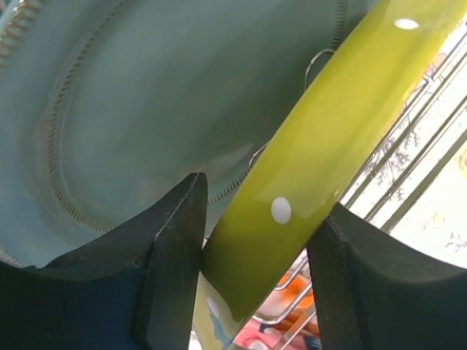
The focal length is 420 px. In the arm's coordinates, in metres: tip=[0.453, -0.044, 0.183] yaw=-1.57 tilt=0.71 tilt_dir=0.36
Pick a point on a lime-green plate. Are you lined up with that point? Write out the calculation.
Lime-green plate: pixel (352, 102)
Where the gripper would land if it went straight down: (252, 182)
Error right in the image: about 0.035 m
Error up in the image: about 0.032 m
Image right, in the arm's axes = (cos(yaw), sin(yaw)) = (cos(-1.57), sin(-1.57)) = (0.001, -1.000)
Image up, in the arm's axes = (-sin(yaw), cos(yaw)) = (1.000, 0.001)
Move = error right * image right + error up * image up = 0.035 * (0.001, -1.000) + 0.032 * (1.000, 0.001) = (0.032, -0.035) m
Goal = tip + move = (0.453, -0.044) + (0.032, -0.035) = (0.485, -0.079) m
Length of the move = sqrt(0.032^2 + (-0.035)^2) = 0.047 m
Lined up (within 0.02 m)? 0.047 >= 0.02, so no
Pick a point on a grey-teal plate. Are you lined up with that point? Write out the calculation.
Grey-teal plate: pixel (151, 55)
Where the gripper would land if it went straight down: (252, 182)
Error right in the image: about -0.041 m
Error up in the image: about 0.044 m
Image right, in the arm's axes = (cos(yaw), sin(yaw)) = (cos(-1.57), sin(-1.57)) = (0.001, -1.000)
Image up, in the arm's axes = (-sin(yaw), cos(yaw)) = (1.000, 0.001)
Move = error right * image right + error up * image up = -0.041 * (0.001, -1.000) + 0.044 * (1.000, 0.001) = (0.044, 0.041) m
Goal = tip + move = (0.453, -0.044) + (0.044, 0.041) = (0.497, -0.003) m
Length of the move = sqrt(0.044^2 + 0.041^2) = 0.060 m
Lined up (within 0.02 m)? 0.060 >= 0.02, so no
